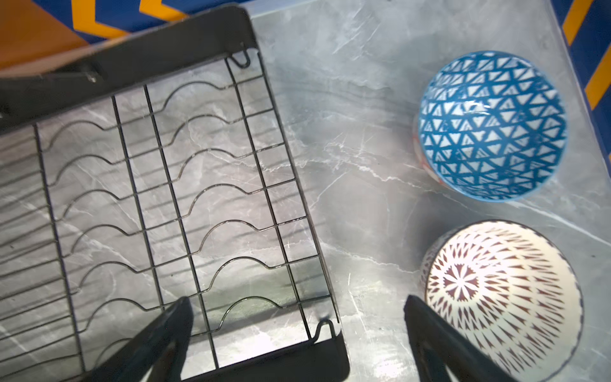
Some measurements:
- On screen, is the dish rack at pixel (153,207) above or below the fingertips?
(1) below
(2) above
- (2)
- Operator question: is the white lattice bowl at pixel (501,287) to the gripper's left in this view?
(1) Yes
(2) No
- (2)
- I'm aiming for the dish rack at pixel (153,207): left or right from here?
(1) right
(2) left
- (2)
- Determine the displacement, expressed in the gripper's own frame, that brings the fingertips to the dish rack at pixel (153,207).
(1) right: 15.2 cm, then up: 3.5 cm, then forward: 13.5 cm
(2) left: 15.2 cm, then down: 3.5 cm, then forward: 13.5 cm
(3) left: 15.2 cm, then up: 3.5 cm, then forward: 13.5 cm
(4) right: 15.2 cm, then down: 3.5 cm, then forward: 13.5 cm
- (2)
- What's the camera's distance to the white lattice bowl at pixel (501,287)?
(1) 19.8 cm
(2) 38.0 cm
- (1)
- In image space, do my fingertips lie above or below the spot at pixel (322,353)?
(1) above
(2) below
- (1)
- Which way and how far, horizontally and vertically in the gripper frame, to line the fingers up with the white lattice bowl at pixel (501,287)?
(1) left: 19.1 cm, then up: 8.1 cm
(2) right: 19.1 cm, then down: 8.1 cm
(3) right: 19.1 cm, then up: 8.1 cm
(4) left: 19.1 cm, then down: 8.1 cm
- (2)
